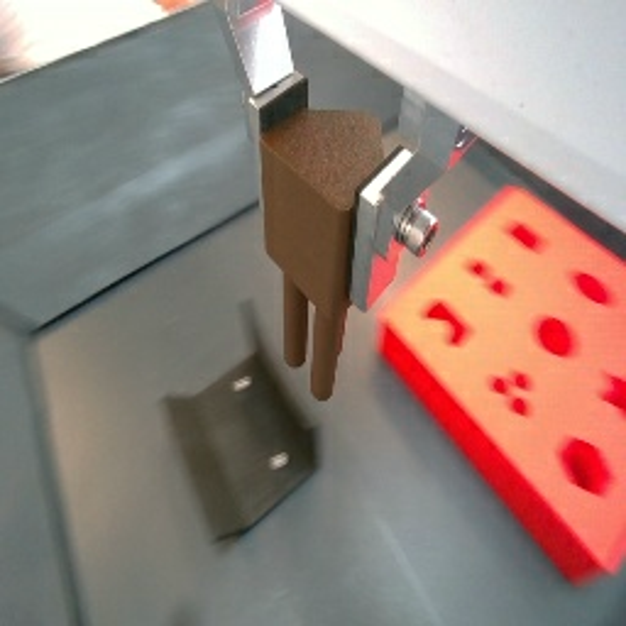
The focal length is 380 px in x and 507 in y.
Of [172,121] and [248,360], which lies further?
[172,121]

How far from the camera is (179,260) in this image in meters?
0.50

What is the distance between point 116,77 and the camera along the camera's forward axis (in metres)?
0.48

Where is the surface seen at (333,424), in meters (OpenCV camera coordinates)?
(0.028, 0.085, 0.388)

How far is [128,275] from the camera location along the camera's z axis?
49.0cm

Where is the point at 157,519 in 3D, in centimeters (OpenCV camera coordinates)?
(-13.8, 14.5, 35.3)

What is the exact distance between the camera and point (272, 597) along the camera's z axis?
320mm

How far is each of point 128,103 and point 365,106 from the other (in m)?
0.34

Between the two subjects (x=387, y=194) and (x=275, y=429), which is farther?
(x=275, y=429)

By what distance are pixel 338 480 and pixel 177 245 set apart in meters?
0.31

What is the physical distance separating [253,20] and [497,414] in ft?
1.03

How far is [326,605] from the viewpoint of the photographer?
31.5 centimetres

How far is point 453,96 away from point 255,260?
1.422 ft

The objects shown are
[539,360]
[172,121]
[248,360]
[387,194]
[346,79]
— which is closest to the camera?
[387,194]

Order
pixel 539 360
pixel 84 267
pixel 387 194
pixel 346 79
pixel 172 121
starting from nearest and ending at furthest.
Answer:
pixel 387 194 → pixel 539 360 → pixel 84 267 → pixel 172 121 → pixel 346 79

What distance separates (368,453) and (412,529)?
0.208ft

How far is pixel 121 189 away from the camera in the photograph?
48.2 centimetres

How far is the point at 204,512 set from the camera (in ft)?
1.04

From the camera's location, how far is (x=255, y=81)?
0.406 ft

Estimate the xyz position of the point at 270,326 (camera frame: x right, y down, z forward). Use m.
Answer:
(-0.042, 0.012, 0.447)

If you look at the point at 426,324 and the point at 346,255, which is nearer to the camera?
the point at 346,255

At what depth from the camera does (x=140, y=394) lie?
41.4 centimetres

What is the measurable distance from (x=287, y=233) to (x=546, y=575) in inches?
13.14
